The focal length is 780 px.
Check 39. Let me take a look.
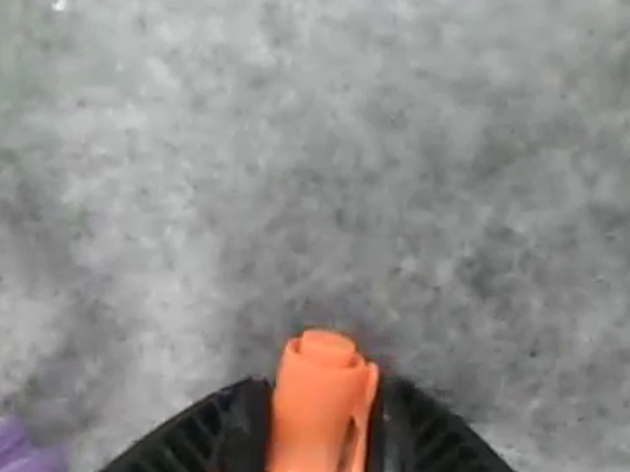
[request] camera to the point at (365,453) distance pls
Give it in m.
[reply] 0.113
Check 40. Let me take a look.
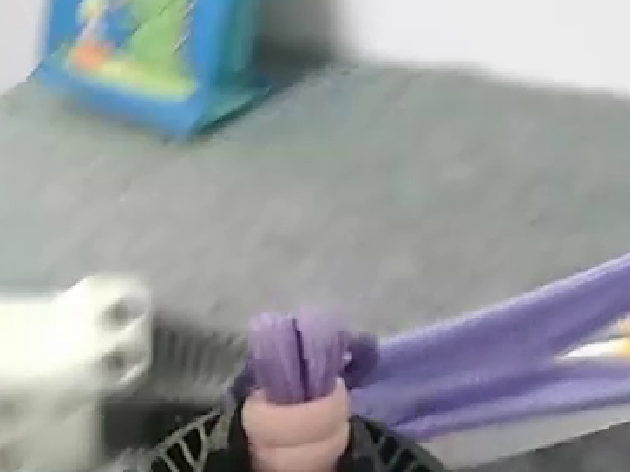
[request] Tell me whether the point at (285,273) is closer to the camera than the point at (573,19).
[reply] Yes.
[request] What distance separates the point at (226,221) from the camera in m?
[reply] 0.480
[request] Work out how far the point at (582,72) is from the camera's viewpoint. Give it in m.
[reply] 0.521
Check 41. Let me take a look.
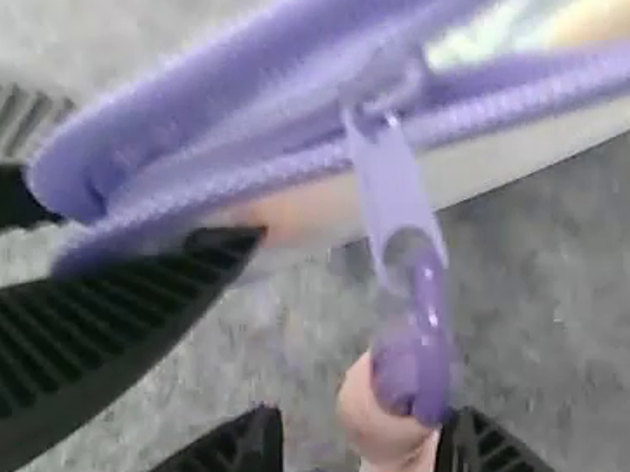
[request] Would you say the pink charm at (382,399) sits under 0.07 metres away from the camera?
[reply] No.
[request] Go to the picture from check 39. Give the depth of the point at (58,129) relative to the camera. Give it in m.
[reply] 0.118
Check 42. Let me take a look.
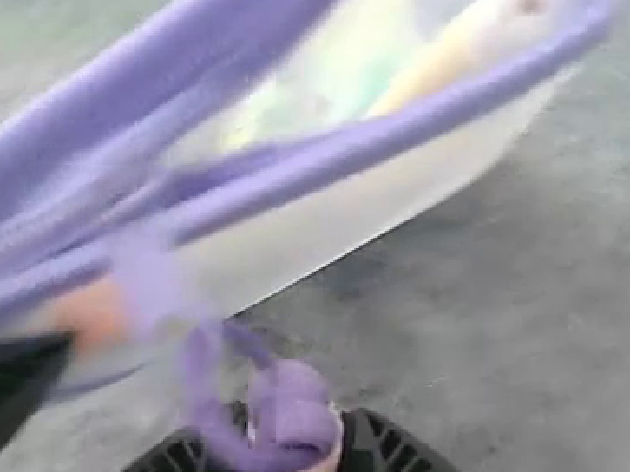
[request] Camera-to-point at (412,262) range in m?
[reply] 0.290
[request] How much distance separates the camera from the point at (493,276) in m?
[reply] 0.280
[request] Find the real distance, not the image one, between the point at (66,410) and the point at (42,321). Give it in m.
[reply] 0.154
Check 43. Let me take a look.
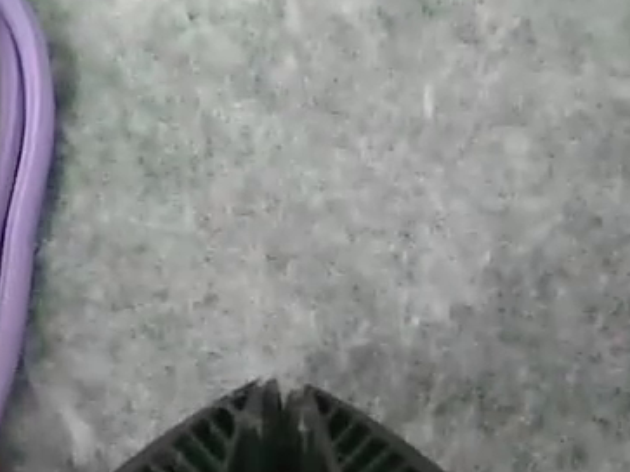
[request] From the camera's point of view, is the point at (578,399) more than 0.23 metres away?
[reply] No.
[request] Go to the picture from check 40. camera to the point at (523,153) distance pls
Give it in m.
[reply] 0.475
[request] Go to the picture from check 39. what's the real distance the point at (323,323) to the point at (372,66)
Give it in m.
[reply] 0.038
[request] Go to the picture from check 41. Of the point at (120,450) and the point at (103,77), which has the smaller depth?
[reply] point at (120,450)
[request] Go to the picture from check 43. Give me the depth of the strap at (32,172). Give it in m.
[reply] 0.150
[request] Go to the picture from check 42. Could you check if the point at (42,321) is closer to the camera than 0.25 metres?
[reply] Yes.
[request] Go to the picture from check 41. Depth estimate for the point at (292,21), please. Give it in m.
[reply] 0.087
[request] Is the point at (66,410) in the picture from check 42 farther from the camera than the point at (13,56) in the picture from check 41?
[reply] No.
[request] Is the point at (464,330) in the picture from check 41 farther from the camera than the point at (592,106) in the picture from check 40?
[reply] No.
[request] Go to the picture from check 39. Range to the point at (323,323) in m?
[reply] 0.118
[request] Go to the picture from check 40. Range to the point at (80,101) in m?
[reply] 0.665
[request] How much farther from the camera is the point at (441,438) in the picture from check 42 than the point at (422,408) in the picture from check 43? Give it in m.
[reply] 0.101
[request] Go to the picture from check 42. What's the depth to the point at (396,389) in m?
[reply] 0.255
